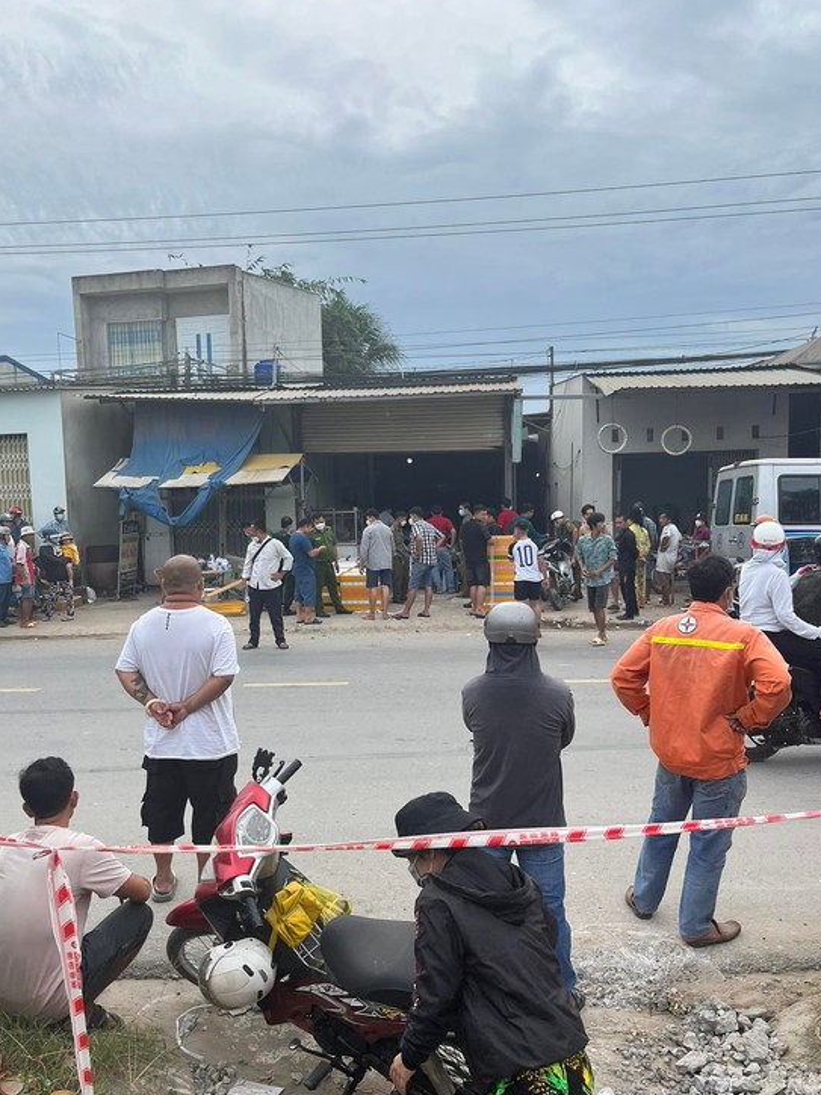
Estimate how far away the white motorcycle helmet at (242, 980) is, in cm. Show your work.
Edge pixels: (198, 976), (276, 976)
Actual size ≈ 26.5 cm
Apparent size = 276 - 198 = 78 px
Focal length ≈ 1040 px
Depth = focal length * actual size / apparent size = 1040 * 26.5 / 78 = 353.3 cm
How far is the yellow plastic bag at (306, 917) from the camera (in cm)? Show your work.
Edge pixels: (270, 946), (341, 895)
Actual size ≈ 30.9 cm
Apparent size = sqrt((341 - 270)^2 + (946 - 895)^2) = 87 px
Depth = focal length * actual size / apparent size = 1040 * 30.9 / 87 = 369.4 cm
